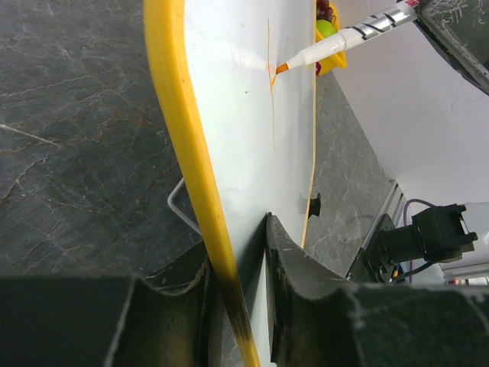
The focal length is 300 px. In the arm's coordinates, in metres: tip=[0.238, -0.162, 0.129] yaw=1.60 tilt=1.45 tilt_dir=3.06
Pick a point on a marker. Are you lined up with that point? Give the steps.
Marker: at (401, 13)
Spot straight below the gripper: (244, 223)
Offset right in the picture ≈ 0.017 m
Offset up in the picture ≈ 0.083 m
Picture right, in the arm's axes = (cos(yaw), sin(yaw)) = (cos(1.60), sin(1.60)) = (-0.029, 1.000)
Picture up, in the arm's axes = (-sin(yaw), cos(yaw)) = (-1.000, -0.029)
Move = offset right * picture right + offset up * picture up = 0.017 * (-0.029, 1.000) + 0.083 * (-1.000, -0.029) = (-0.083, 0.015) m
Goal = tip + move = (0.238, -0.162) + (-0.083, 0.015) = (0.155, -0.147) m
Distance to move = sqrt((-0.083)^2 + 0.015^2) = 0.084 m
Lined up (within 0.02 m)? 0.084 >= 0.02, so no
